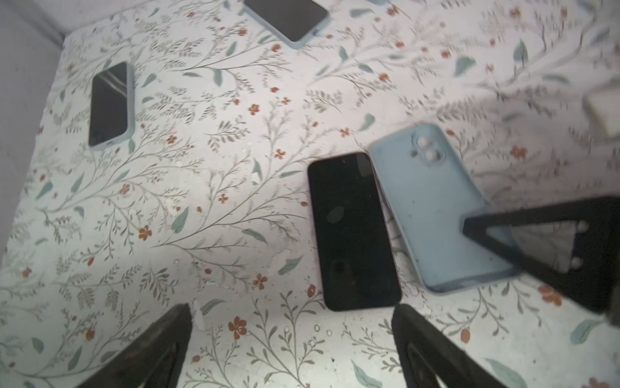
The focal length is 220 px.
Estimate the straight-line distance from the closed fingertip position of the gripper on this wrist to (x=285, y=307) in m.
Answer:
0.137

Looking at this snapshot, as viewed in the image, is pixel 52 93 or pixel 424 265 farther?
pixel 52 93

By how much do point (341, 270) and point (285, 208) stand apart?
0.087 meters

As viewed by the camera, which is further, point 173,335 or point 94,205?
point 94,205

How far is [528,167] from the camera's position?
0.213 metres

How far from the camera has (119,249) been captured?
276mm

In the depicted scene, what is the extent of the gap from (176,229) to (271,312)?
149 mm

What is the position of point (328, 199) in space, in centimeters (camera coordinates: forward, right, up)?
(23.8, 4.0, -0.7)

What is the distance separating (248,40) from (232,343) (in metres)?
0.392

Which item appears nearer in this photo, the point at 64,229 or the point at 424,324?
the point at 424,324

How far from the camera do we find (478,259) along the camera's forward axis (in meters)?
0.194

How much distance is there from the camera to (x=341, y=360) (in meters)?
0.196

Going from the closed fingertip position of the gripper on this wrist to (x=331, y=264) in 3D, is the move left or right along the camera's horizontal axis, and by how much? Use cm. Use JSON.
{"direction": "right", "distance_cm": 4.1}

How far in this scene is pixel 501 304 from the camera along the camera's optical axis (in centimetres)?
18.5

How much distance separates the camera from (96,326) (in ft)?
0.822

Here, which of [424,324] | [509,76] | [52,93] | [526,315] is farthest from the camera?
[52,93]

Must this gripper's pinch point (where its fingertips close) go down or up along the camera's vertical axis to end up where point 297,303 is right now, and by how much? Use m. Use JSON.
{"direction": "down", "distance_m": 0.053}

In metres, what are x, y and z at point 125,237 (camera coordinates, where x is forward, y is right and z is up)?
(0.280, -0.213, -0.054)

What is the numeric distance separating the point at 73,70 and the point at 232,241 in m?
0.482

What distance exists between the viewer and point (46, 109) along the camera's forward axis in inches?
15.78

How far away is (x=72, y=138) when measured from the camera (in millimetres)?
361

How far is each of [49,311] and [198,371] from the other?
21.7 centimetres

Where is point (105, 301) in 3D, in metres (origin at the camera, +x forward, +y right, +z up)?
(0.258, -0.220, -0.122)

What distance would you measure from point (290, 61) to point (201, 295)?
31.1 cm

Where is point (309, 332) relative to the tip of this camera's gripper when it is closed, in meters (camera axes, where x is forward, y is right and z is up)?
(0.113, 0.018, -0.074)

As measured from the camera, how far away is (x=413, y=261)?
20.5 cm

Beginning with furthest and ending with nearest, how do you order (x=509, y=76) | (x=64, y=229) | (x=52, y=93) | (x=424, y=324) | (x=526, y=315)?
(x=52, y=93), (x=64, y=229), (x=509, y=76), (x=526, y=315), (x=424, y=324)
